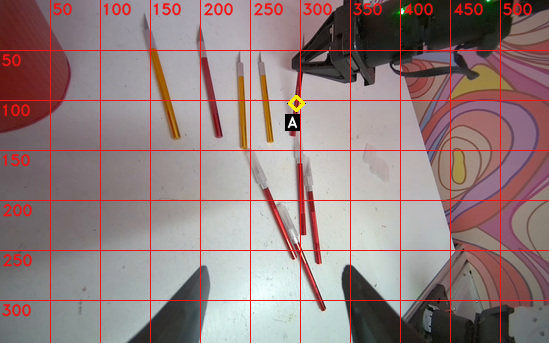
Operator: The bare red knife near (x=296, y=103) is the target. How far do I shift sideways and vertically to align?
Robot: Right by 3.3 centimetres and up by 3.8 centimetres.
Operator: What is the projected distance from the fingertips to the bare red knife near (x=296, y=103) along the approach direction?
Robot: Approx. 24.8 centimetres.
